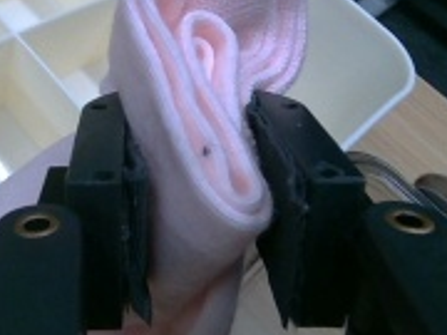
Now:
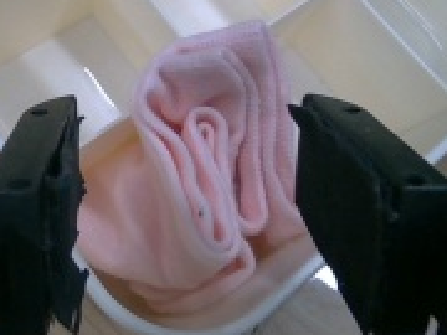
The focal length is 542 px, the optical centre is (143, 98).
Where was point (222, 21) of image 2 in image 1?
hidden
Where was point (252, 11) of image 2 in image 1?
hidden
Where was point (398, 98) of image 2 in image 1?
hidden
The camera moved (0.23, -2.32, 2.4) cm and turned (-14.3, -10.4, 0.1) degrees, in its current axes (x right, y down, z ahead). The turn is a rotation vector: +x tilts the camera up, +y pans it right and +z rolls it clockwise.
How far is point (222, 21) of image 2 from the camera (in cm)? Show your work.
Same point in image 1: hidden, so can't triangulate
Estimated depth: about 22.7 cm
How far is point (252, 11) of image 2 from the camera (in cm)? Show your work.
Same point in image 1: hidden, so can't triangulate
Estimated depth: about 23.1 cm
